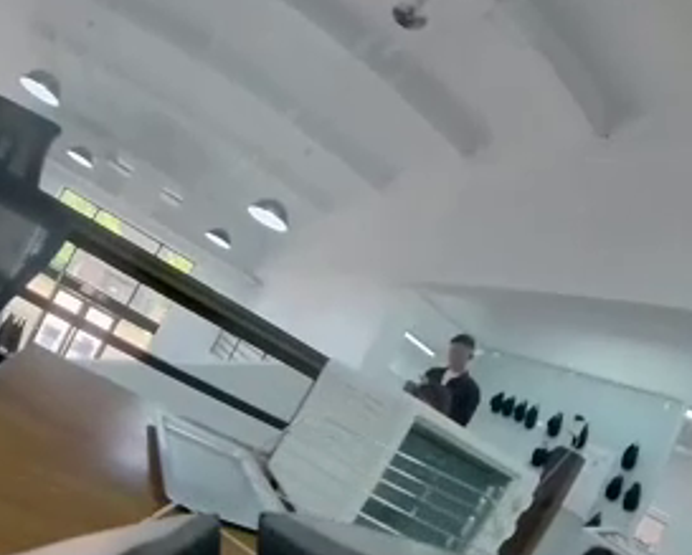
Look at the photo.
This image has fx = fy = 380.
[request] Which of the point at (183, 452) and the point at (295, 434) is the camera farther from?
[reply] The point at (295, 434).
[request] Which of the point at (389, 323) and the point at (454, 3) is the camera farther from?
[reply] The point at (389, 323).
[request] Which of the point at (472, 264) and the point at (353, 89) is the camera farther from?
[reply] The point at (353, 89).
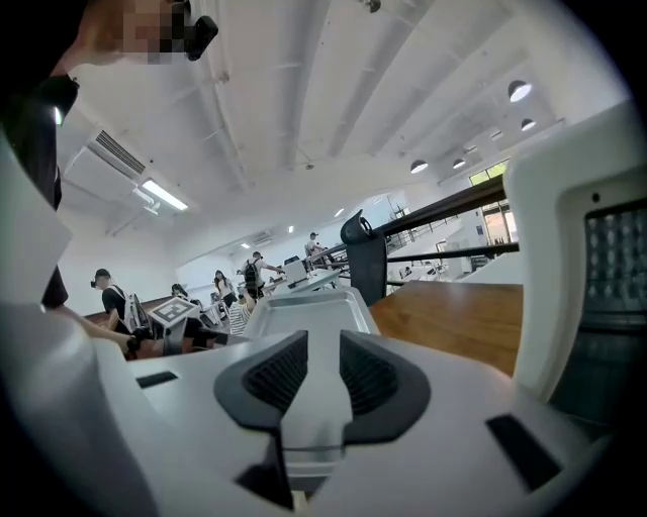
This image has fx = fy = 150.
[request] Which of the point at (259, 206) and the point at (208, 152) is the camera farther from?
[reply] The point at (259, 206).
[request] Which of the point at (189, 181) and the point at (250, 219) is the camera farther from?
[reply] The point at (250, 219).
[request] Which of the point at (198, 231) and the point at (337, 165) is the camera farther from?
[reply] The point at (337, 165).
